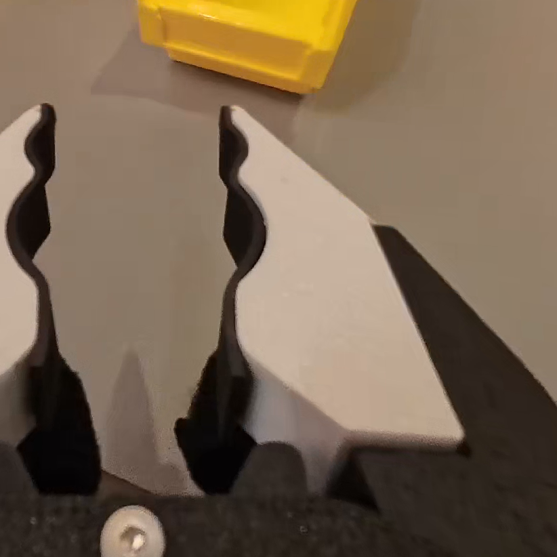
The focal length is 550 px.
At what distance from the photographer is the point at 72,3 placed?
303 mm

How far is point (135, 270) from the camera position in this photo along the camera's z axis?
0.778ft

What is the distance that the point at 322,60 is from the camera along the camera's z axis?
25.0 centimetres

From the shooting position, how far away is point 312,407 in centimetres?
7.2

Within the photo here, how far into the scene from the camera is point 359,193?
275 millimetres

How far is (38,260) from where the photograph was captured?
23.0 cm

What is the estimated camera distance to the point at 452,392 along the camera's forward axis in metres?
0.08

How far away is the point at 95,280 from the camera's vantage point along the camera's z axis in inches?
9.11

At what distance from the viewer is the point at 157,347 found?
0.739 feet
